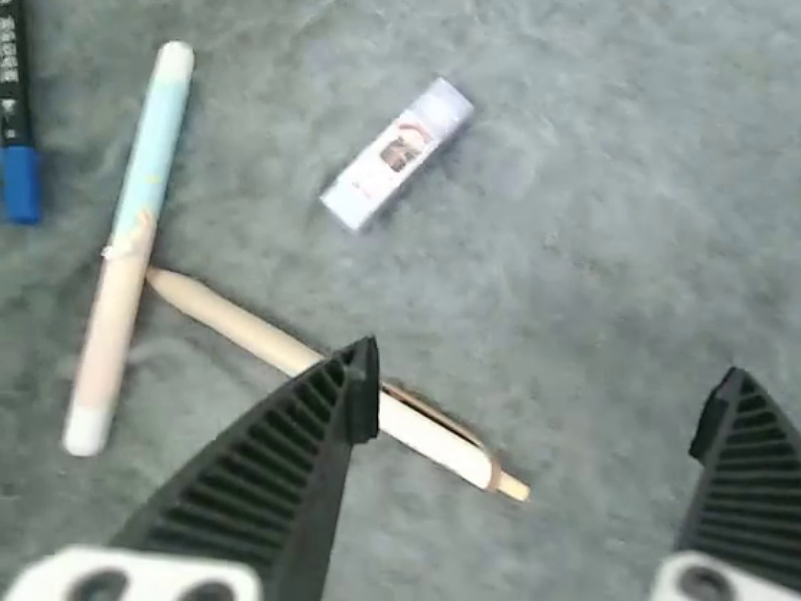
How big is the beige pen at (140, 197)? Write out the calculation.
Actual span ≈ 14.5 cm
Edges: (81, 455), (176, 41)
Apparent span = √((176 - 81)² + (455 - 41)²) = 425 px
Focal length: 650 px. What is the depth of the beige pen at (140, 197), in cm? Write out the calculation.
Distance from the camera = focal length × actual span / apparent span = 650 × 14.5 / 425 = 22.2 cm
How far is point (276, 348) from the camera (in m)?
0.216
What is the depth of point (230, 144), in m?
0.235
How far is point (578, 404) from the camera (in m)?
0.219
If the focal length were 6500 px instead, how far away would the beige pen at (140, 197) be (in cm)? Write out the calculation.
Distance from the camera = focal length × actual span / apparent span = 6500 × 14.5 / 425 = 221.8 cm
